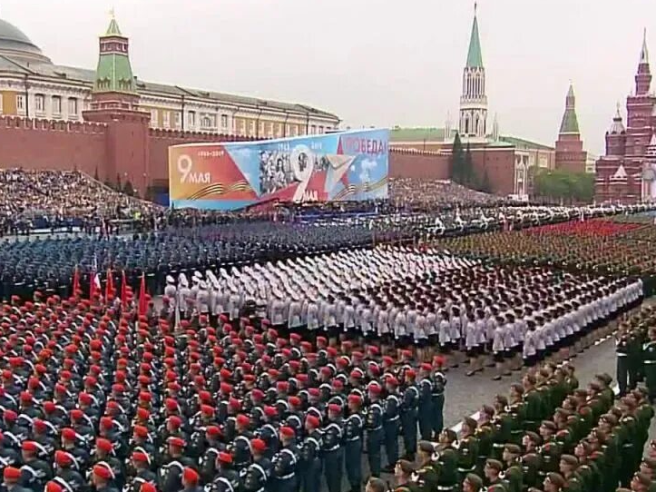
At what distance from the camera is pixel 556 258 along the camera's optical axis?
873 inches

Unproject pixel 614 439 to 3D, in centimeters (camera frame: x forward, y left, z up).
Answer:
(730, -235, -160)

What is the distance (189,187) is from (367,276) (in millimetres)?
17761

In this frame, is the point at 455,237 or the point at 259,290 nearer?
the point at 259,290

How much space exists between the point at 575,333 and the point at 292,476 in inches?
340

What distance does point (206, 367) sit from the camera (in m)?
9.91

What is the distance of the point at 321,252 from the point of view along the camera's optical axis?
80.2ft

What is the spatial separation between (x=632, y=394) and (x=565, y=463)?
91.4 inches

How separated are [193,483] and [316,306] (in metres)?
8.48

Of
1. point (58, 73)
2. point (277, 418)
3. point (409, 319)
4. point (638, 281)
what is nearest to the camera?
point (277, 418)

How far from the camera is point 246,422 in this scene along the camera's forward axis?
7.37 meters

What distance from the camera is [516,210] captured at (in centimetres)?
5313

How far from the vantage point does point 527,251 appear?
947 inches

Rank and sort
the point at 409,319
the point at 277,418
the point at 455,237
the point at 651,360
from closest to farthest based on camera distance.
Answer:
the point at 277,418
the point at 651,360
the point at 409,319
the point at 455,237

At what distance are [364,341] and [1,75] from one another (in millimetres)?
48045

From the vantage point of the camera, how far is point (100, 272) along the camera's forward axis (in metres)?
17.0

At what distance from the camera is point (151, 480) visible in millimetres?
6148

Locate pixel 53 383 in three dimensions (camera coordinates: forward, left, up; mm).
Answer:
(9035, 2909, -1454)

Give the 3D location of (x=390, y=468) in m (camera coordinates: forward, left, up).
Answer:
(8.62, -0.61, -2.20)

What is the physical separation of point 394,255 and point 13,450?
53.7 ft

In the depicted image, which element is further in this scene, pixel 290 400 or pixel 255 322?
pixel 255 322

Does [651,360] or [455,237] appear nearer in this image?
[651,360]

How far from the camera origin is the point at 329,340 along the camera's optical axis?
11920 mm
